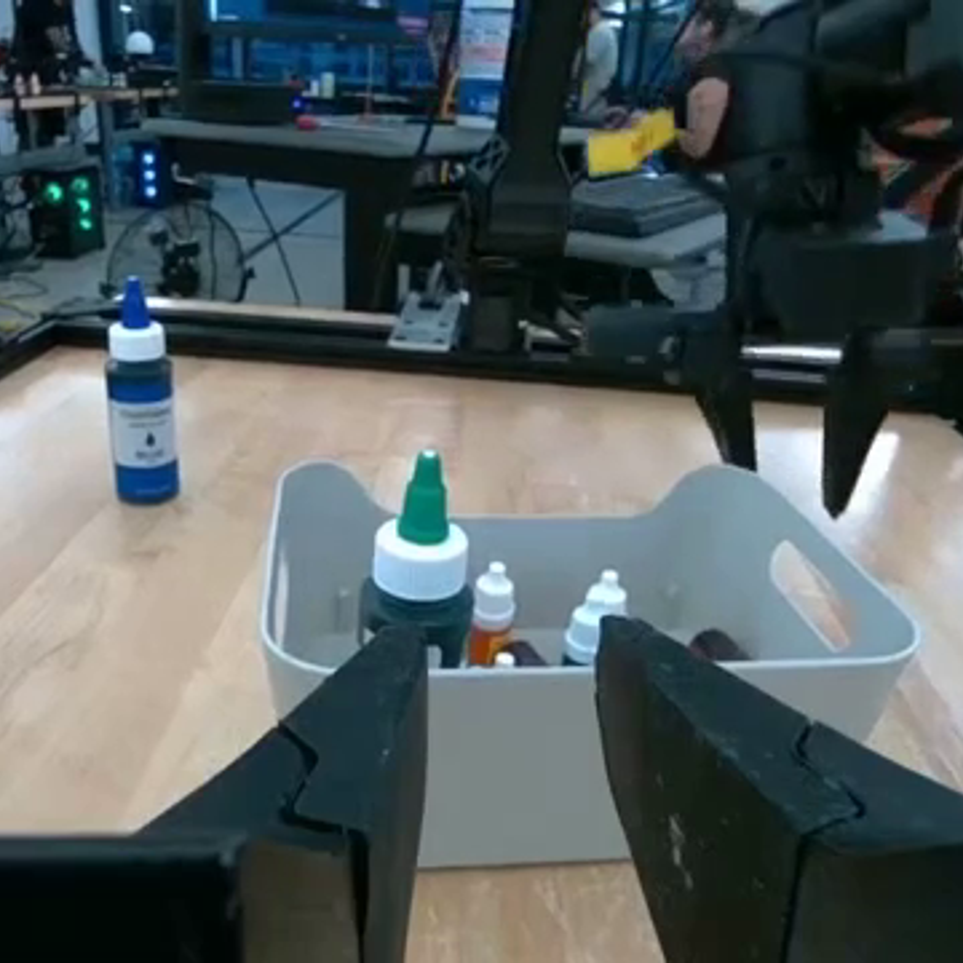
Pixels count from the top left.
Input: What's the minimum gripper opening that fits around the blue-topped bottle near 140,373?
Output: 0.032 m or so.
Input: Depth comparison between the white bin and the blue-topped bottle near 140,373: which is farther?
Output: The blue-topped bottle lies farther out.
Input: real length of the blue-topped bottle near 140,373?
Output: Looks like 0.114 m.
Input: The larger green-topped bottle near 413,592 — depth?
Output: Depth: 0.233 m.
